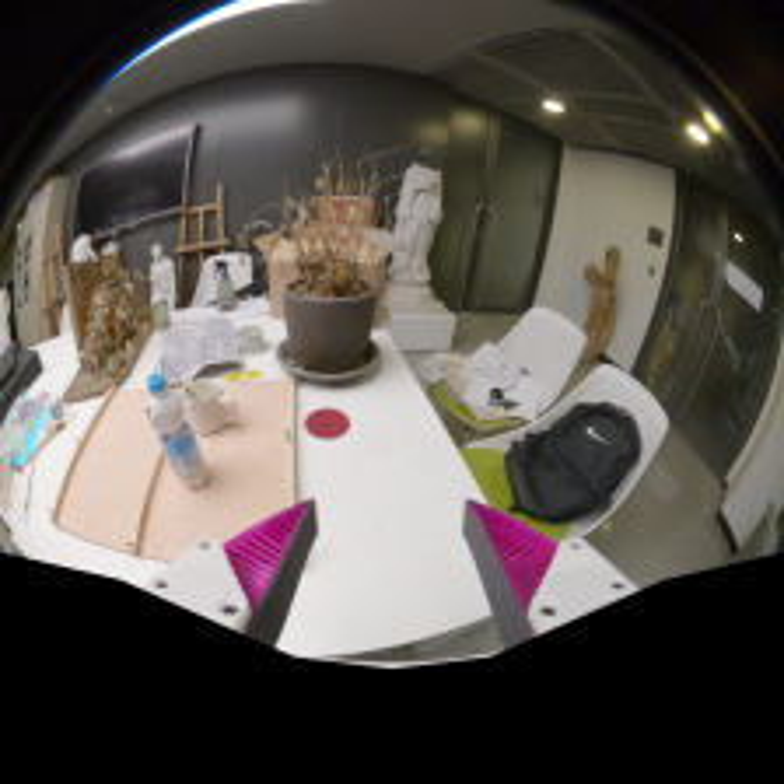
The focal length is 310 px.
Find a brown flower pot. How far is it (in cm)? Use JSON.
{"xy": [323, 337], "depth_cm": 66.5}
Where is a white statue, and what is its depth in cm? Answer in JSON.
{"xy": [162, 271], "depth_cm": 181.6}
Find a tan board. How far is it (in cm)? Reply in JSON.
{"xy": [250, 453], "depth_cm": 50.9}
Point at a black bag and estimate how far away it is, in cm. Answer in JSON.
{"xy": [565, 470], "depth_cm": 80.3}
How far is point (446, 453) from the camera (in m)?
0.579
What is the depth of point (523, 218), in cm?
316.4
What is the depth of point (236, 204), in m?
1.990
